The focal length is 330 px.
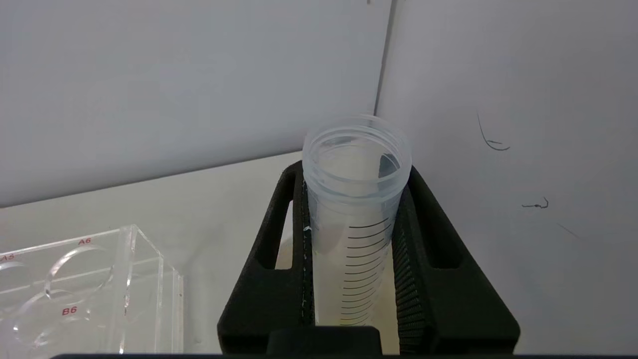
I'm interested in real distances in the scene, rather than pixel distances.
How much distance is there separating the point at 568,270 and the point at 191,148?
0.913 ft

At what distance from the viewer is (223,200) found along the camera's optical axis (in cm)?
27.3

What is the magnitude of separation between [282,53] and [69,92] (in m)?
0.151

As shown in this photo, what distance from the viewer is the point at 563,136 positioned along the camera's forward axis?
0.131 metres

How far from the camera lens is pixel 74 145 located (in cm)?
25.5

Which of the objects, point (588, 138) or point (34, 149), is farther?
point (34, 149)

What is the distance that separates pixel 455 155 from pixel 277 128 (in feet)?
0.522

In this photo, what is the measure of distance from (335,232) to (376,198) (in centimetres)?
2.0

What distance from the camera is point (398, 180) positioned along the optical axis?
10.2cm

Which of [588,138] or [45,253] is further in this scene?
[45,253]

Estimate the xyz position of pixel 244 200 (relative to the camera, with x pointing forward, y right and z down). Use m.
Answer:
(0.273, -0.065, 0.014)

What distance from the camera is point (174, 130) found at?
10.67 inches

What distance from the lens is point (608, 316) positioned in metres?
0.129

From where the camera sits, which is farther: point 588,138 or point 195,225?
point 195,225

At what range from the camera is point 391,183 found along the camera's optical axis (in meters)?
0.101

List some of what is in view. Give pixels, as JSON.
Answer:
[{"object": "empty clear graduated test tube", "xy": [357, 199]}]

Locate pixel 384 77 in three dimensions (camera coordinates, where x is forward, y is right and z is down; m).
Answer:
(0.288, 0.055, -0.095)

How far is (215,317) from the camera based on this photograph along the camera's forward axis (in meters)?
0.215
